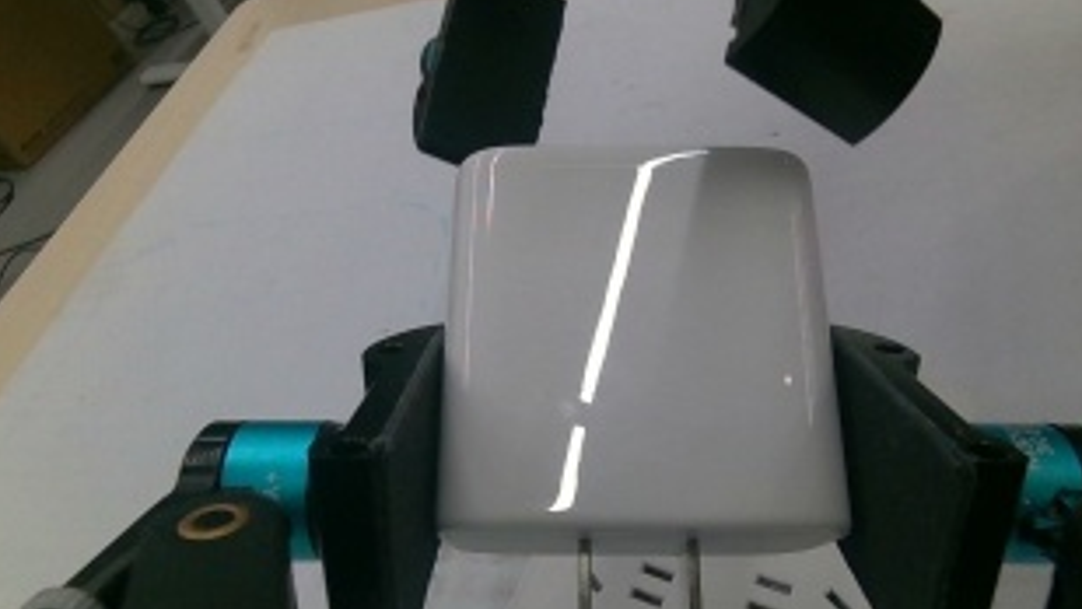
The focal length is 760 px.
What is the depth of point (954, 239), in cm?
24.4
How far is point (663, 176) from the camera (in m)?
0.103
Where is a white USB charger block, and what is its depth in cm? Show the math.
Location: (642, 355)
Endpoints: (446, 350), (831, 350)
Apparent size = 831 - 446 = 385 px
Physical size ~ 4.9 cm
Depth = focal length * physical size / apparent size = 760 * 4.9 / 385 = 9.7 cm
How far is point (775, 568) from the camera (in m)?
0.166
